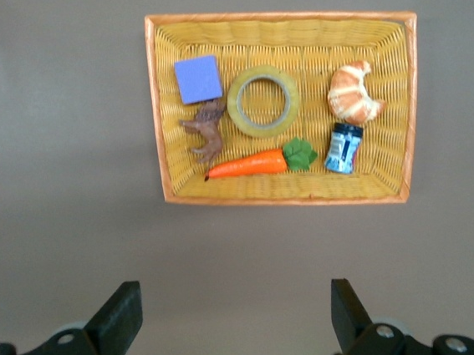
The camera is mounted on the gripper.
whats the distance gripper tips -> the purple cube at (198, 74)
(Unit: meters) Tell me briefly.

About 0.373 m from the purple cube at (198, 74).

Looking at the image, how far left or right of the fingertips is the basket at (308, 44)? (Unit: meters) Tell me briefly.

0.093 m to the right, approximately.

Along the approach vector, what's the offset from the TCP to the tape at (272, 73)? (Unit: meters) Tell me briefly.

Approximately 0.355 m.

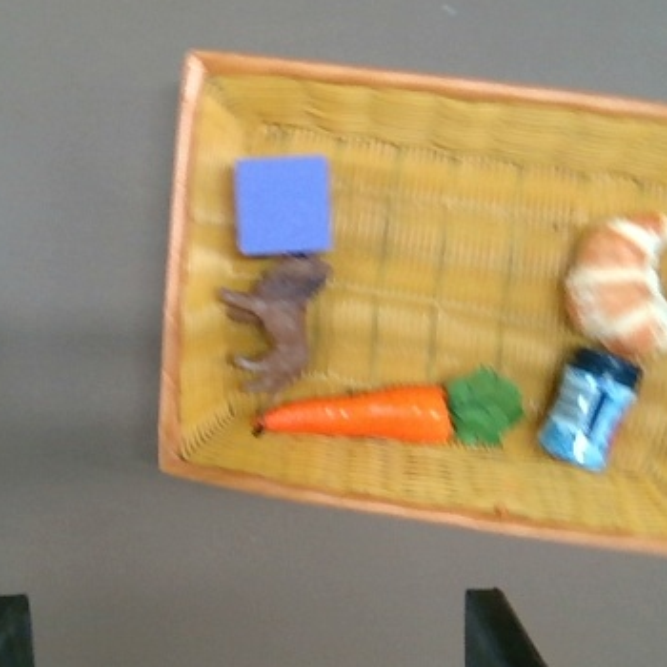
whats the distance gripper tips -> the yellow basket at (467, 189)
(Unit: meters) Tell me briefly.

About 0.417 m from the yellow basket at (467, 189).

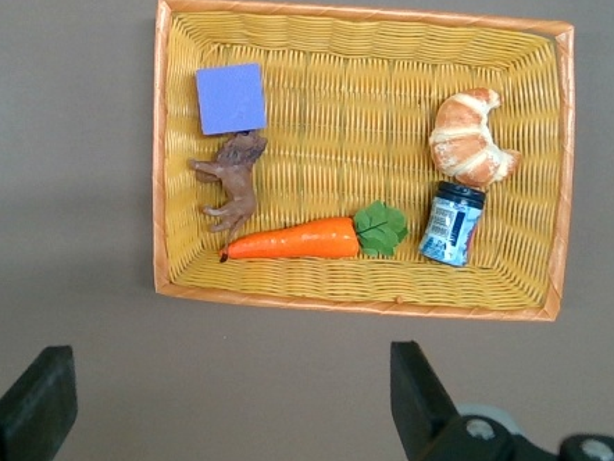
whats the distance gripper tips -> the yellow basket at (357, 78)
(Unit: meters) Tell me briefly.

About 0.429 m from the yellow basket at (357, 78).

